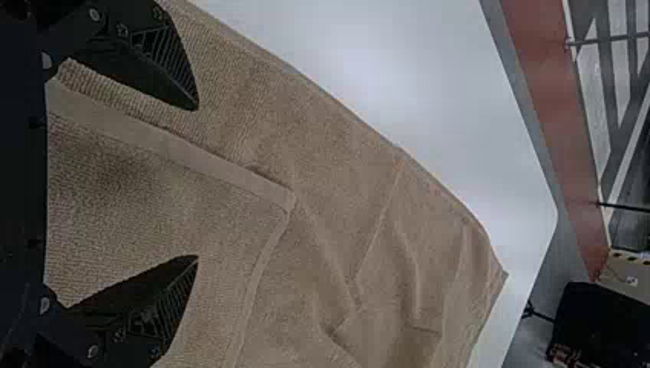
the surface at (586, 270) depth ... 466.8 cm.
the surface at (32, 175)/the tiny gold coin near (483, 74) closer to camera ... Not in the image.
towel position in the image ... (338, 223)
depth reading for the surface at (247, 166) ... 25.3 cm.
